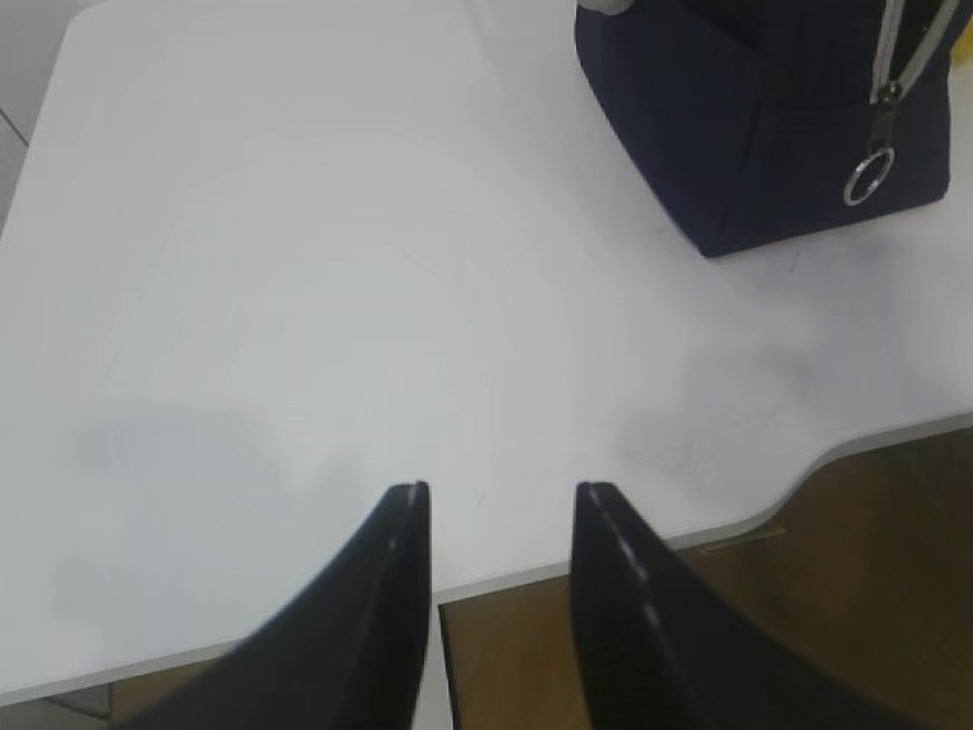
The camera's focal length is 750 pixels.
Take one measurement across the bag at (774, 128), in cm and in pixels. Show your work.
Real span ≈ 16.6 cm
Edge pixels: (614, 128), (949, 128)
Span in pixels = 949 − 614 = 335 px
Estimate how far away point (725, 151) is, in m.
0.349
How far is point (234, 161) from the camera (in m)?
0.465
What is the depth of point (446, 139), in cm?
45.4
